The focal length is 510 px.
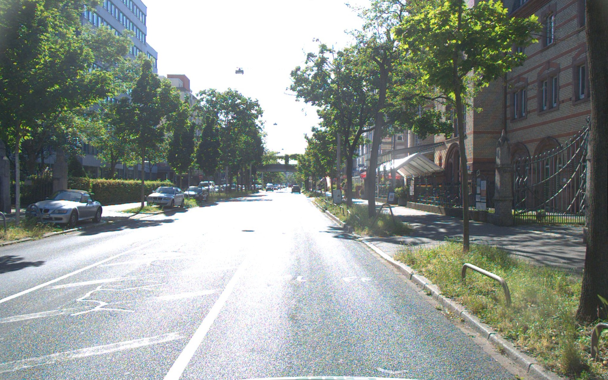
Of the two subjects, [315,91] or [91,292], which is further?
[315,91]

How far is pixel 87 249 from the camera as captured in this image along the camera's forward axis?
12685 millimetres

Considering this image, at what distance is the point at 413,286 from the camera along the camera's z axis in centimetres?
819

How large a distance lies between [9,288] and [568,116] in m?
24.3

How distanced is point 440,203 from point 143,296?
804 inches

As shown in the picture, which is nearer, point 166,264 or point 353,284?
point 353,284

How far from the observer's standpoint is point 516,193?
17.3m

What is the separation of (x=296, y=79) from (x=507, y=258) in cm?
2023

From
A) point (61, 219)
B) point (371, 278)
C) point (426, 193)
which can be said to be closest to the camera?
point (371, 278)

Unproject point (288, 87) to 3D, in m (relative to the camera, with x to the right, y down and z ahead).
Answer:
(-1.14, -5.38, 29.14)

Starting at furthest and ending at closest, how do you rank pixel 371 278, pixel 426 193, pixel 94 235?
pixel 426 193, pixel 94 235, pixel 371 278

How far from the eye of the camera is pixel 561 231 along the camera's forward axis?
14727mm

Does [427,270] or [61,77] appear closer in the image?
[427,270]

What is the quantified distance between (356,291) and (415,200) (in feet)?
76.4

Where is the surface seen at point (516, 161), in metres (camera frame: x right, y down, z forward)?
(7.01, -0.83, 17.24)

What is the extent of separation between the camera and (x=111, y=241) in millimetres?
14645

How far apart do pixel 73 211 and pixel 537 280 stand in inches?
678

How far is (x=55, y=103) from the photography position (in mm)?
16380

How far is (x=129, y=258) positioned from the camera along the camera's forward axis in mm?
10663

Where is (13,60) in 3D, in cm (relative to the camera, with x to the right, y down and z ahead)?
(-920, -376, 1591)

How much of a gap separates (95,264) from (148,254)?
5.17 ft

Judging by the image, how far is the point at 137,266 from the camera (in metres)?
9.64

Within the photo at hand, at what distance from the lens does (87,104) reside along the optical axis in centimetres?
1798
